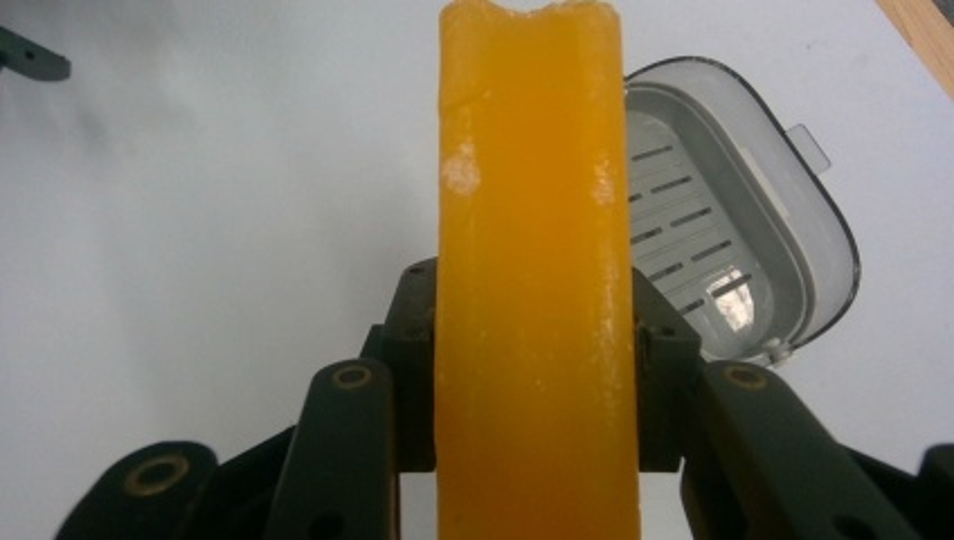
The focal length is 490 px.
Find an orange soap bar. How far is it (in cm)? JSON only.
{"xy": [534, 376], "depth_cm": 7.1}
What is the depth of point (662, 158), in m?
0.213
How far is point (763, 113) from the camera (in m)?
0.178
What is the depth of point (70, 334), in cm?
21.2
